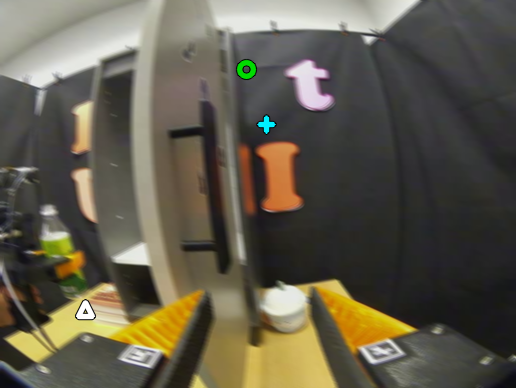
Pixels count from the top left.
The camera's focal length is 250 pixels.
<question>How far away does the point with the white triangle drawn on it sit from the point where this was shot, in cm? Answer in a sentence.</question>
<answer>The point with the white triangle drawn on it lies at roughly 54.5 centimetres from the camera.</answer>
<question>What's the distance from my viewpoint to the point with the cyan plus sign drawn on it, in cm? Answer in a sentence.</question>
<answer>The z-distance from the camera to the point with the cyan plus sign drawn on it is 71.9 centimetres.</answer>
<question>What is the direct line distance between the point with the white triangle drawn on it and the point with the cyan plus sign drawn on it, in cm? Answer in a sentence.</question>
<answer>As the crow flies, the point with the white triangle drawn on it to the point with the cyan plus sign drawn on it is 91.6 centimetres.</answer>
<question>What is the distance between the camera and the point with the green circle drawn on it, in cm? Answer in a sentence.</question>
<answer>The point with the green circle drawn on it lies at roughly 70.5 centimetres from the camera.</answer>
